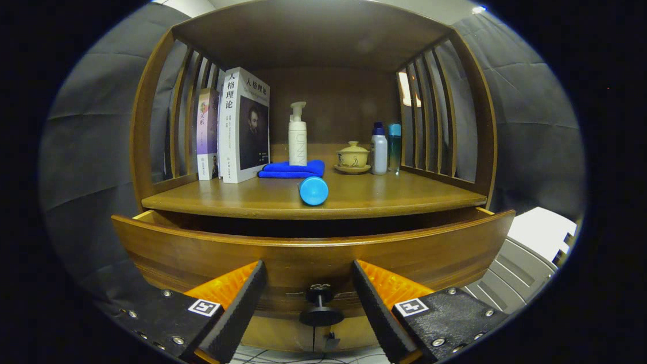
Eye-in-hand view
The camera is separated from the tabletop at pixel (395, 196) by twenty-five centimetres.
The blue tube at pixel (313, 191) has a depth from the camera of twenty-two centimetres.
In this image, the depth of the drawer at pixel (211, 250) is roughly fourteen centimetres.
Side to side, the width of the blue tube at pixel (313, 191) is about three centimetres.
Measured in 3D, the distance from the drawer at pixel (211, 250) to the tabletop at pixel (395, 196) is twenty-four centimetres.
